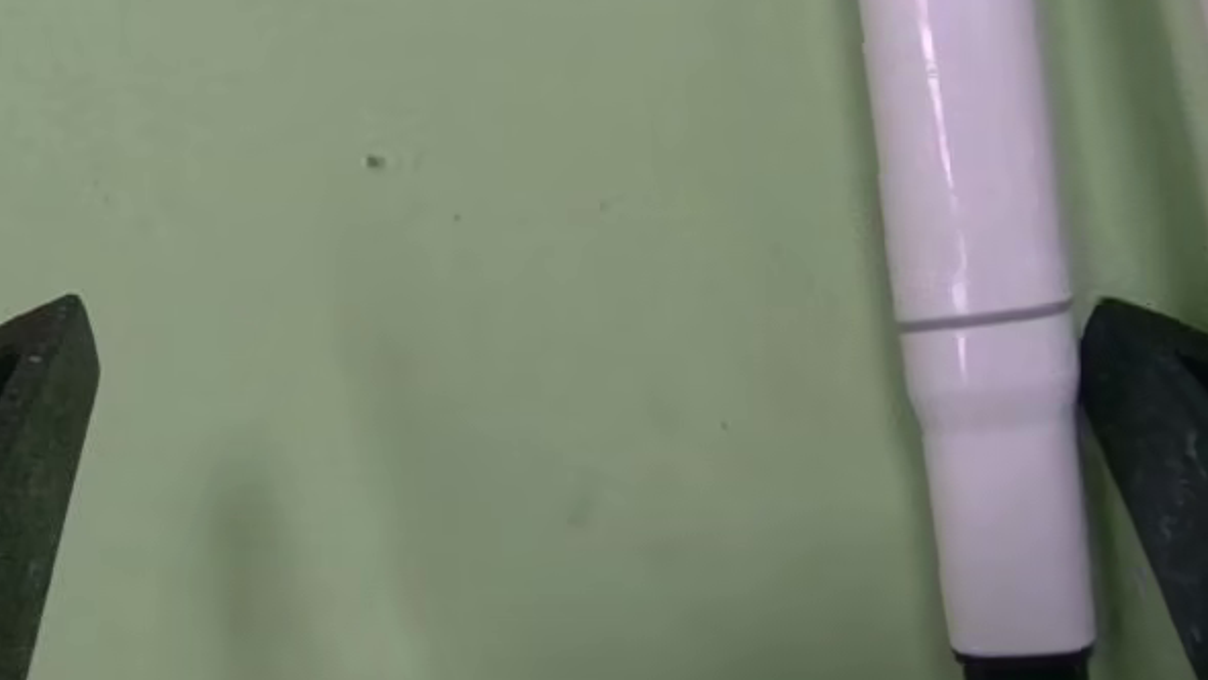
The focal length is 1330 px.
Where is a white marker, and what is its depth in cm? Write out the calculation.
Pixel: (924, 15)
Edges: (881, 181), (1051, 160)
Span in the image = √((1051 − 881)² + (181 − 160)²) = 171 px
Actual span ≈ 1.5 cm
Depth = focal length × actual span ÷ span in the image = 1330 × 1.5 ÷ 171 = 11.7 cm
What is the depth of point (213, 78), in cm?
16.3
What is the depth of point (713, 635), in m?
0.15
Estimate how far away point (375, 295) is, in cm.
15.8
